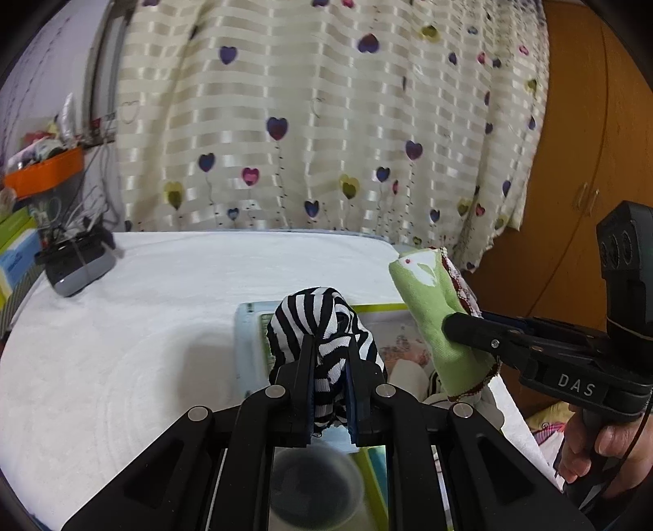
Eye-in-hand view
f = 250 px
The depth at the black-and-white striped cloth at <323, 323> is 12.5 cm.
The vector from the white table at <123, 335> to the wipes pack at <249, 347> has a length of 19.0 cm.
The range from the camera to the spot at <497, 194> is 72.1 cm.
By my estimate, the white table at <123, 335> is 23.3 cm from the camera.
The wipes pack at <249, 347> has a depth from the camera of 20.5 cm.
The spot at <416, 345> sits 26.5 cm from the camera.
